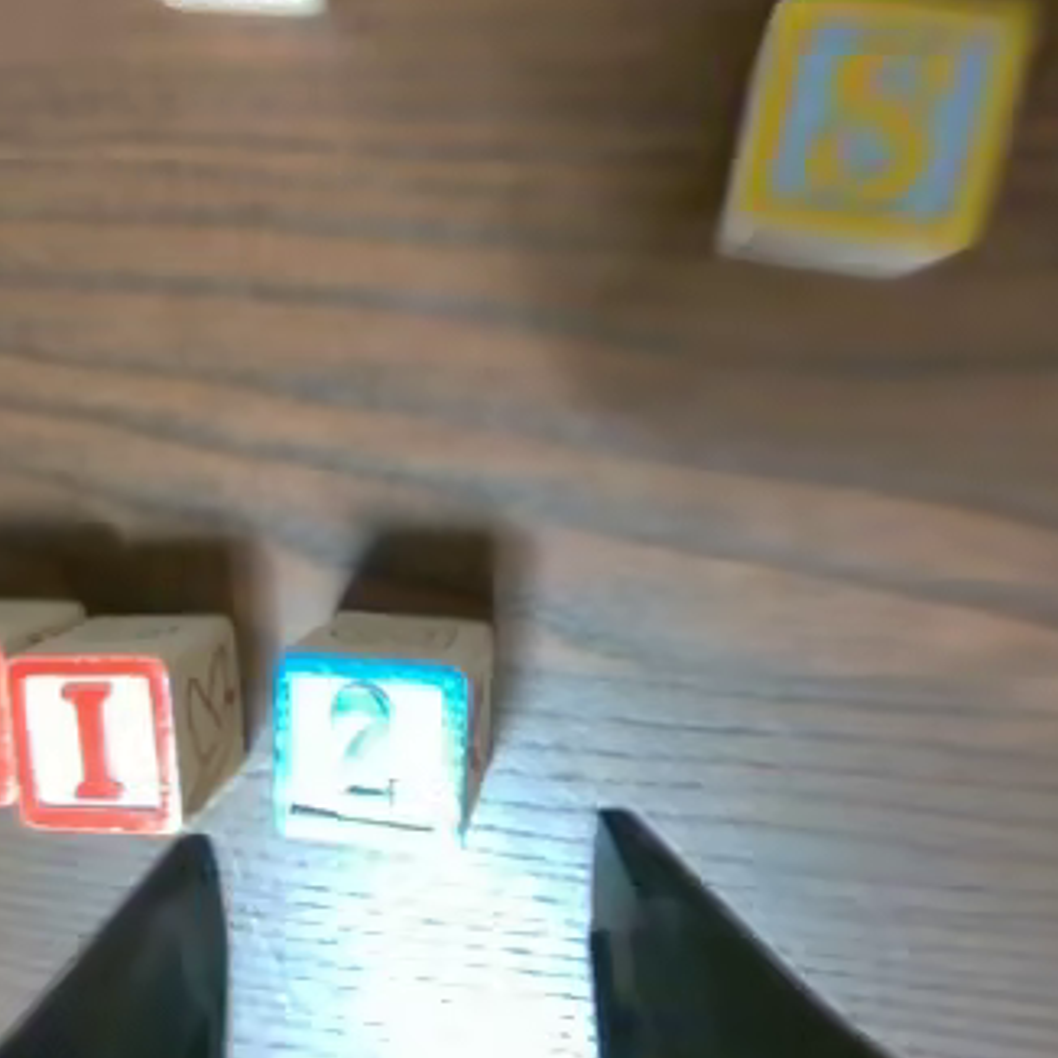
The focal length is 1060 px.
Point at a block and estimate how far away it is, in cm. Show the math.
Pixel: (890, 60)
Endpoints: (752, 99), (1005, 154)
Size in the image = √((1005 − 752)² + (154 − 99)²) = 259 px
Actual size ≈ 3.2 cm
Distance from the camera = focal length × actual size ÷ size in the image = 1060 × 3.2 ÷ 259 = 13.1 cm
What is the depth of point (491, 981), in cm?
19.3
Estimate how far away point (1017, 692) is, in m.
0.165
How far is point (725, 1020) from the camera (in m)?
0.061
